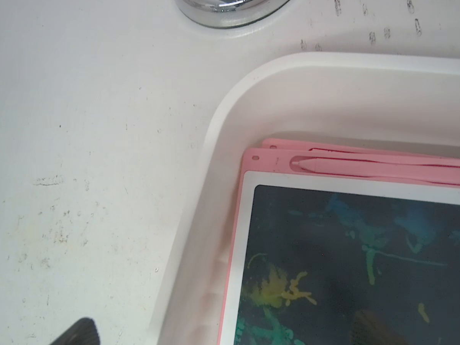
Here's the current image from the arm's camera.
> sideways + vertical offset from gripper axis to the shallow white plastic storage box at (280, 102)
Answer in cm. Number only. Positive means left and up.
[-5.6, 5.3]
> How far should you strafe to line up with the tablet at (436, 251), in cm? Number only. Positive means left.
-12.7
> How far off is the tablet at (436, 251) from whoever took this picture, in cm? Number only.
13.7
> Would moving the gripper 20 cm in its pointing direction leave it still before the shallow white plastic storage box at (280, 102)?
no
